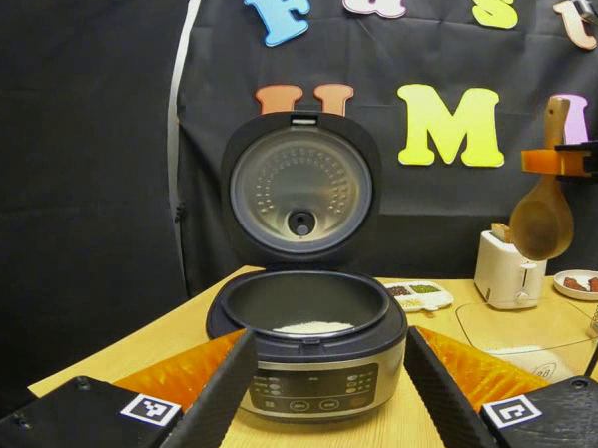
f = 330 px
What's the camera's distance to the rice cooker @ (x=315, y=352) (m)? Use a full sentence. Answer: Looking through the camera, the rice cooker @ (x=315, y=352) is about 0.243 m away.
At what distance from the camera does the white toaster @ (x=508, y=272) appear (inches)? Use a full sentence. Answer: The white toaster @ (x=508, y=272) appears at a camera distance of 20.1 in.
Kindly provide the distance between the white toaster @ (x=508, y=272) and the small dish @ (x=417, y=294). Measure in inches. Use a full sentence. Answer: As the crow flies, the white toaster @ (x=508, y=272) to the small dish @ (x=417, y=294) is 8.1 in.
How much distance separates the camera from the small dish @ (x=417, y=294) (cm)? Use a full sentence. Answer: The distance between the lens and the small dish @ (x=417, y=294) is 64.5 cm.
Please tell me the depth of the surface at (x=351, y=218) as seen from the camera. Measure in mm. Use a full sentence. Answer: Looking through the camera, the surface at (x=351, y=218) is about 426 mm away.
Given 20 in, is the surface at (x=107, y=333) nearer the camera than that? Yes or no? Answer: No.
